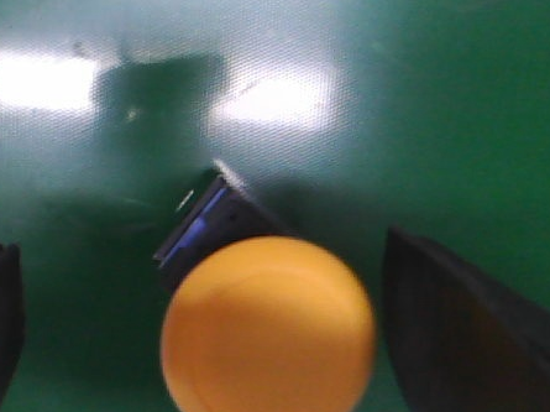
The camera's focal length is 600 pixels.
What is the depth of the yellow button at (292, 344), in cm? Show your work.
Physical span ≈ 4.0 cm
Opposite edges: (162, 336), (374, 350)
Span in pixels = √((374 - 162)² + (350 - 336)²) = 212 px
Distance = focal length · physical span / span in pixels = 600 · 4.0 / 212 = 11.3 cm
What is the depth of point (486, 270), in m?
0.184
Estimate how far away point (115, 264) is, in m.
0.179
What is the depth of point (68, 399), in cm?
18.2
